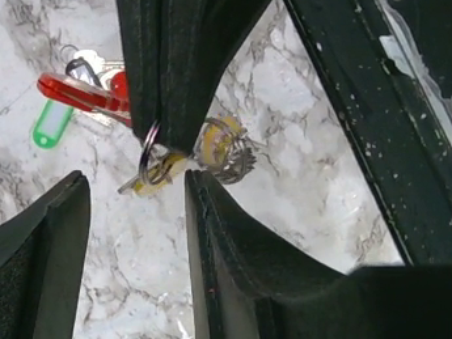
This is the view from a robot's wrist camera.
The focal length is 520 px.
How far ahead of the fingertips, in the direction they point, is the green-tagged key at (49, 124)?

7.2 inches

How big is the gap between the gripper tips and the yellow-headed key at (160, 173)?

0.4 inches

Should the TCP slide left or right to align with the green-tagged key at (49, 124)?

left

